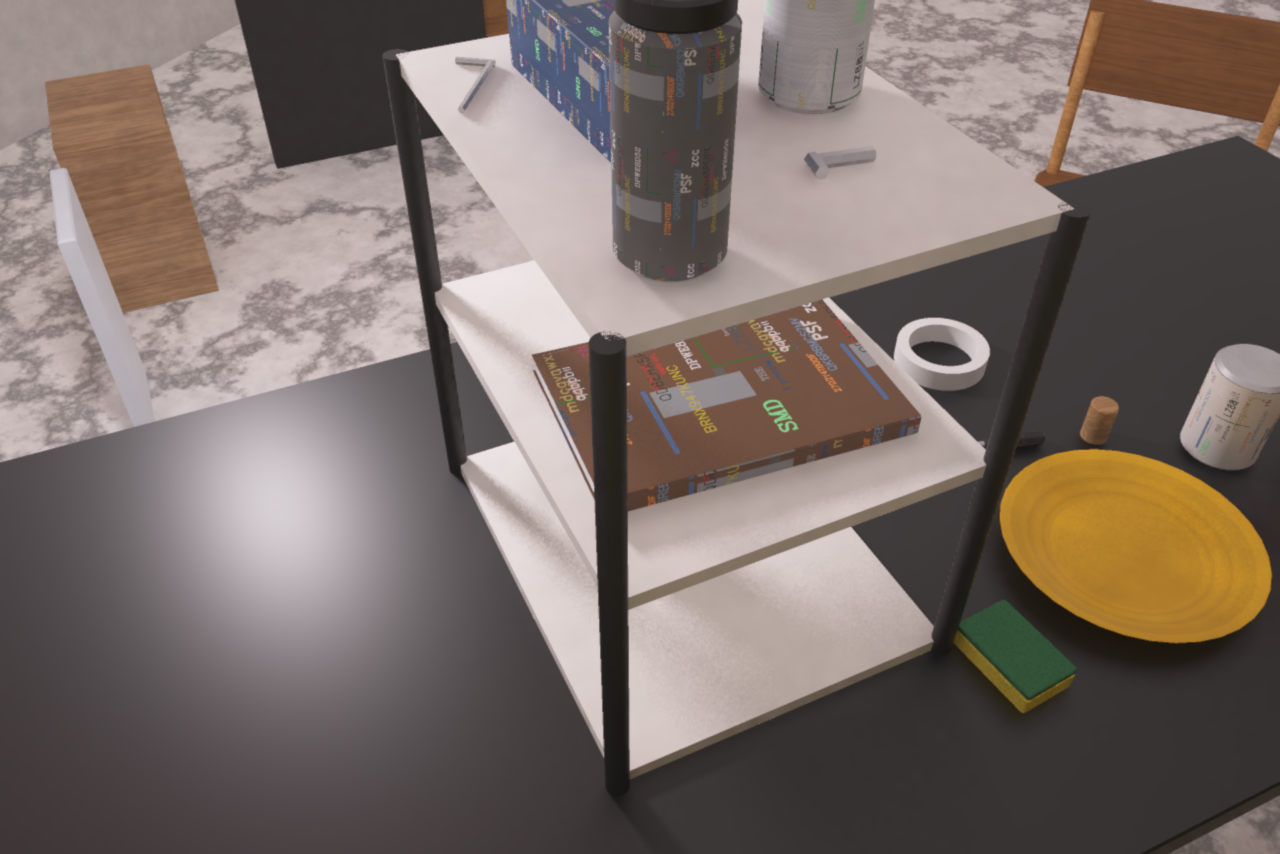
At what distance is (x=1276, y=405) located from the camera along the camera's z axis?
3.420ft

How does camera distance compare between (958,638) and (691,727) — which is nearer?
(691,727)

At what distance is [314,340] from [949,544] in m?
2.062

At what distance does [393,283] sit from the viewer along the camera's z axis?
9.589 ft

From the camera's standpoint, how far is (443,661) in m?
0.930

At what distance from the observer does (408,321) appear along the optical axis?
279.7 centimetres

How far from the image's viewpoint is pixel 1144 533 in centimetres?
103.5

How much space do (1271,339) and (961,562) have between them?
66.1cm

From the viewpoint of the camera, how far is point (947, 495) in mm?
1077

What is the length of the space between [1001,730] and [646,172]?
57.7cm

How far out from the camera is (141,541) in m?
1.030

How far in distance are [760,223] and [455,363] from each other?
2.142 feet

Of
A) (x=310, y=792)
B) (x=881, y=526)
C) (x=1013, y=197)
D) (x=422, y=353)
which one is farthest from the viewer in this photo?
(x=422, y=353)

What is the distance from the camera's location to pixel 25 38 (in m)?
3.429

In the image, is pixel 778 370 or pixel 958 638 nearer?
pixel 778 370

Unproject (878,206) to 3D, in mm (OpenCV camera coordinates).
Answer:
(143, -132, 655)

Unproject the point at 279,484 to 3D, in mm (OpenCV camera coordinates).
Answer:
(-358, 57, 1086)
